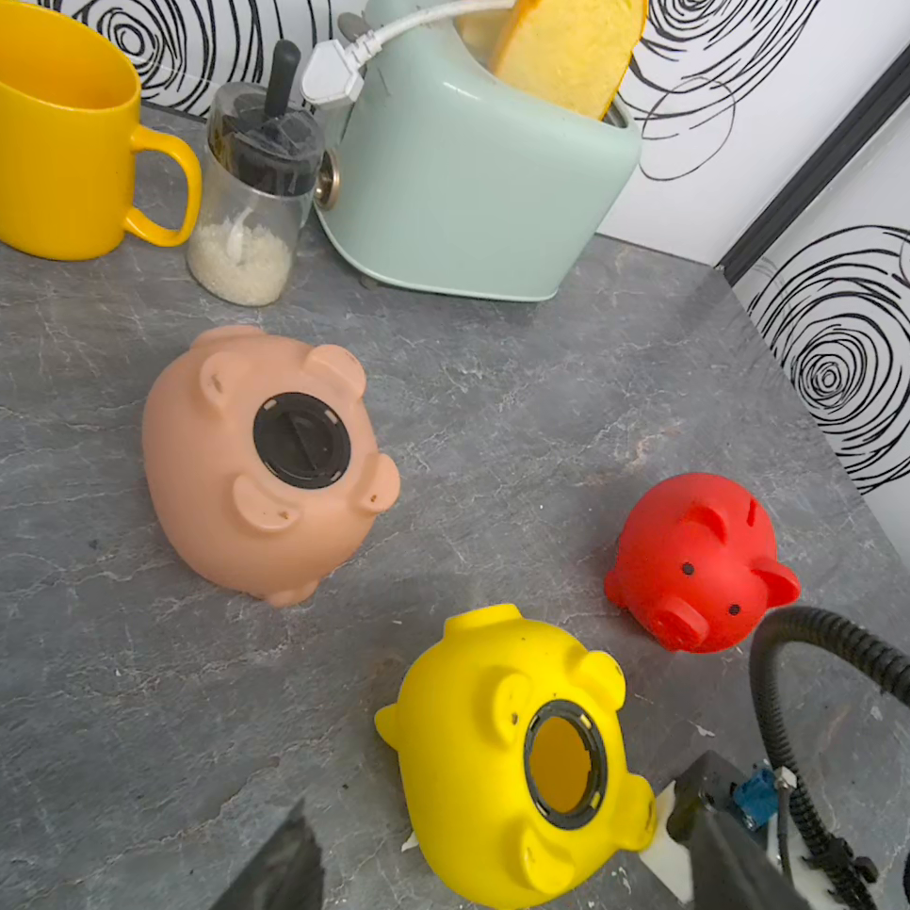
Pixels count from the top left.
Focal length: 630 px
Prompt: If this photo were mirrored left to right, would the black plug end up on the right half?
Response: yes

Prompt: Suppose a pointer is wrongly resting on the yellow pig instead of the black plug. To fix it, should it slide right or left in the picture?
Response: left

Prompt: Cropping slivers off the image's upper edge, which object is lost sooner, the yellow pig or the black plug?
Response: the black plug

